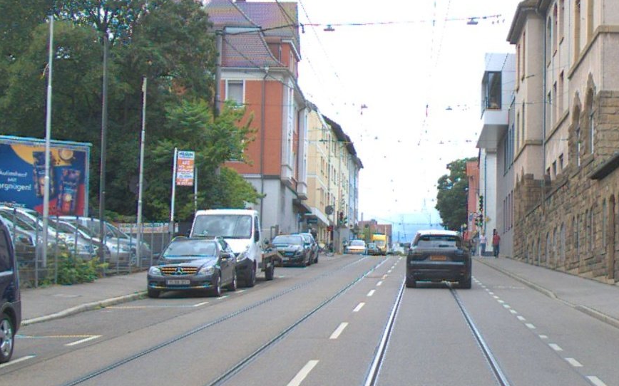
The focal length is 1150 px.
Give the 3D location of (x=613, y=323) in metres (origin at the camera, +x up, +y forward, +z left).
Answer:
(-2.30, 20.74, -5.60)

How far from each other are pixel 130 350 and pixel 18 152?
32342 millimetres

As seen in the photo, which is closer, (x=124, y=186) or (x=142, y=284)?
(x=142, y=284)

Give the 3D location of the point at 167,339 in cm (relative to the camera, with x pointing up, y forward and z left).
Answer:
(-207, 1736, 208)

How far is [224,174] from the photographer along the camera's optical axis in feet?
196

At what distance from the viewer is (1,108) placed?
155 feet

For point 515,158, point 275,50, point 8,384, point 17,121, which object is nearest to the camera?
point 8,384

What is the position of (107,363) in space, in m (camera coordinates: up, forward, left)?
(-1.95, 14.17, 2.40)

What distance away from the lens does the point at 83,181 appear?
4755 centimetres

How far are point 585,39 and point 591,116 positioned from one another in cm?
290

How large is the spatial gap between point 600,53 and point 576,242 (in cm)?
789

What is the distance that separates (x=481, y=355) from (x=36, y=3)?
4020cm

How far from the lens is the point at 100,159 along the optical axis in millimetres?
49124

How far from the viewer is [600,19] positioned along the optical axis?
38.4 m

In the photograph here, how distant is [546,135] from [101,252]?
3558cm

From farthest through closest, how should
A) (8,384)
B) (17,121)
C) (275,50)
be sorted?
(275,50) → (17,121) → (8,384)

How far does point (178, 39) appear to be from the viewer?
171ft

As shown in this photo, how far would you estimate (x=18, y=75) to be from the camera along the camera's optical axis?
47.7m

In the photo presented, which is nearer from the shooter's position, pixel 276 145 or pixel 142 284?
pixel 142 284

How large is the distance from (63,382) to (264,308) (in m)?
12.0

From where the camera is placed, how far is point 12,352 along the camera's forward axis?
14514mm

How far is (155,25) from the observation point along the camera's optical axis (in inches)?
1965
